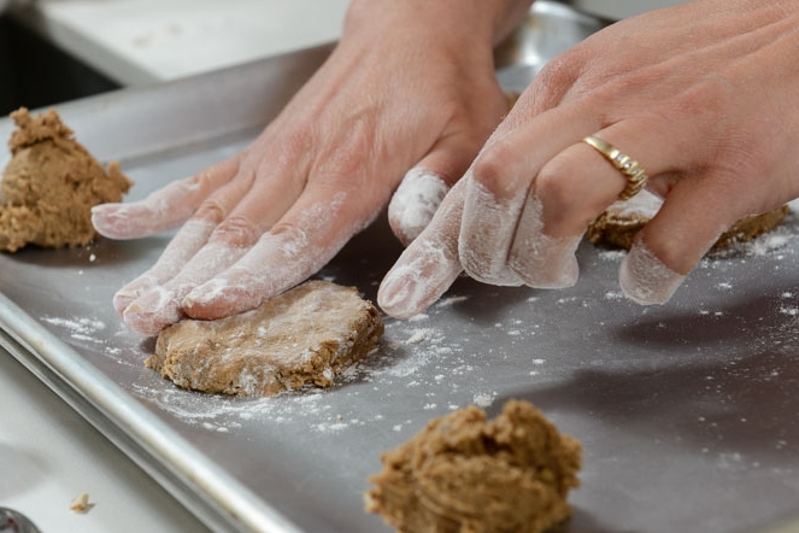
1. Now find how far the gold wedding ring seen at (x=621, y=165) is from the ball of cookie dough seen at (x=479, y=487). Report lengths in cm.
10.0
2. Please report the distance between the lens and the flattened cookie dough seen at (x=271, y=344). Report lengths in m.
0.491
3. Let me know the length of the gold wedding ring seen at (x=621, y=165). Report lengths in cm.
1.8
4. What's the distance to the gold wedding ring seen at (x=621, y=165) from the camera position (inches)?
17.2
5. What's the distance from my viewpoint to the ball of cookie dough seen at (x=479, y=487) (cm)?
38.5
